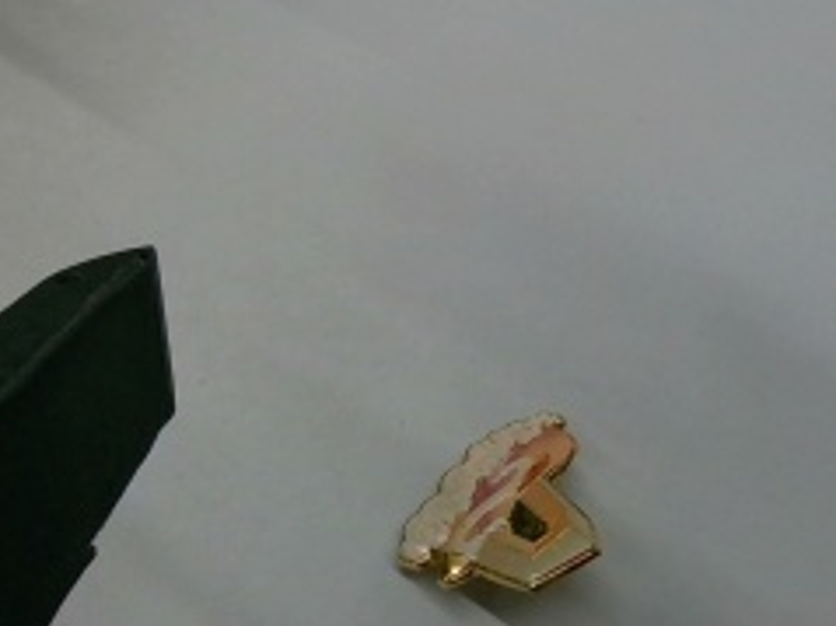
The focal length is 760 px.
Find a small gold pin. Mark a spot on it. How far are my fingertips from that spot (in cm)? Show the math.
Where the fingertips would meet: at (513, 267), depth ≈ 11.2 cm
Small gold pin: at (498, 529), depth ≈ 12.6 cm
Ahead = object depth − fingertip depth = 12.6 − 11.2 = 1.4 cm
Right of the fingertips ≈ -0.1 cm
Down from the fingertips ≈ 4.4 cm
Distance = √(ahead² + right² + down²) = √(1.4² + (-0.1)² + 4.4²) = 4.6 cm
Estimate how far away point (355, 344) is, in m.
0.16
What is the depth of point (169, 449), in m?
0.14
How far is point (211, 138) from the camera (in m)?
0.19
